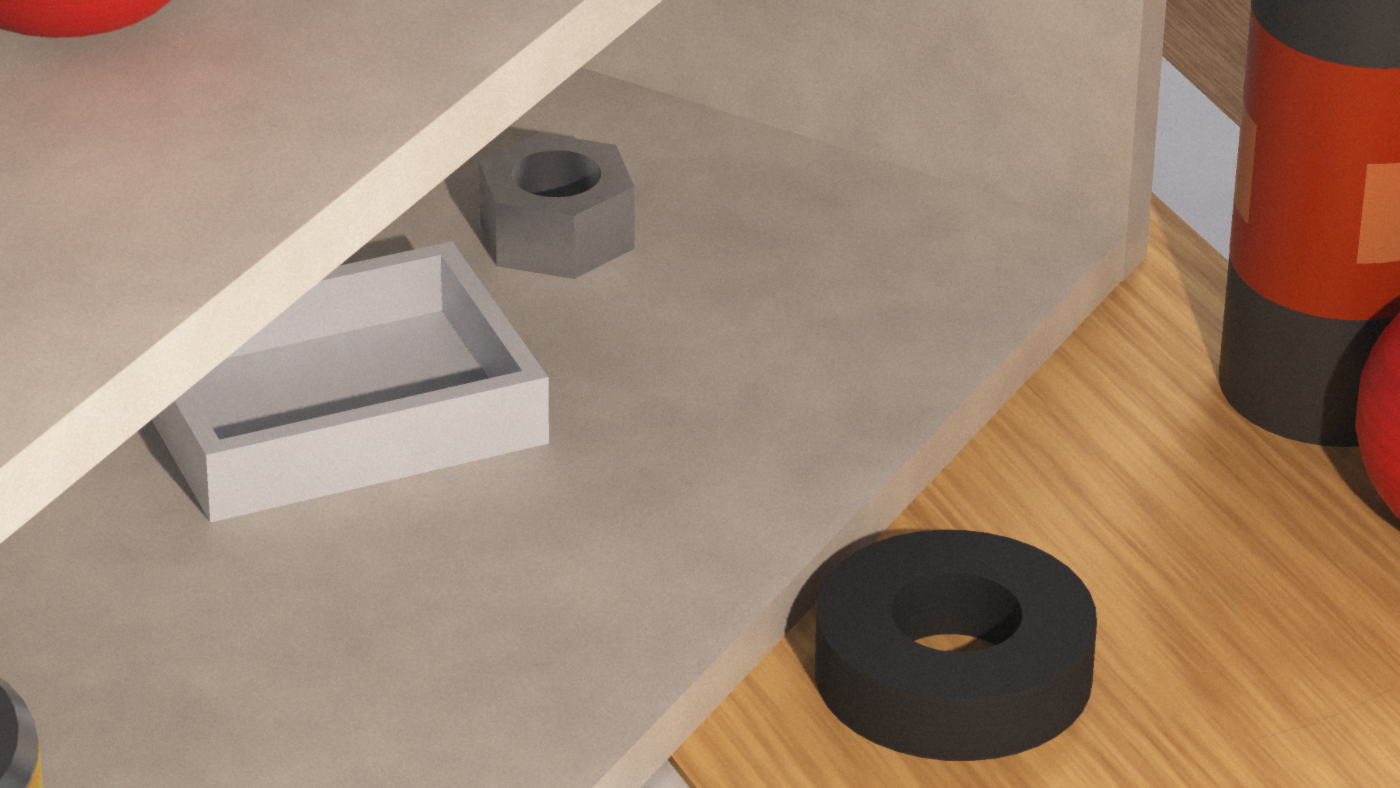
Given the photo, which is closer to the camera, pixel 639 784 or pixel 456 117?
pixel 456 117

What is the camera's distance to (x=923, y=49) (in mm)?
1266

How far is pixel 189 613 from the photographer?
111.5cm

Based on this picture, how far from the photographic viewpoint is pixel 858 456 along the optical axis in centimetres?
117.3

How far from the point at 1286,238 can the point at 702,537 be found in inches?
6.75

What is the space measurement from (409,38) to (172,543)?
9.77 inches

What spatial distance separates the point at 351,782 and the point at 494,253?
0.741 feet

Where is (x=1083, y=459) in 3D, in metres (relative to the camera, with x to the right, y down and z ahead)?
(0.100, 0.017, 1.199)

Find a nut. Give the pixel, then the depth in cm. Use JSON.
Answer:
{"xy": [556, 205], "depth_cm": 123.3}

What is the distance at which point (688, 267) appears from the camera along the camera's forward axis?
4.088 feet

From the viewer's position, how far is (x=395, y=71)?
36.12 inches

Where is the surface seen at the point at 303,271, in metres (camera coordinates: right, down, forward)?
(-0.076, -0.023, 0.874)

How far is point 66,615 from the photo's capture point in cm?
111.4

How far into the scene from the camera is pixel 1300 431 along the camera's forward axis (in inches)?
47.43

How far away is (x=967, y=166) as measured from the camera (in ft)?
4.195

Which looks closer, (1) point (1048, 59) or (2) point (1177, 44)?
(1) point (1048, 59)

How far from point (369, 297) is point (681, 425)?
0.305 feet
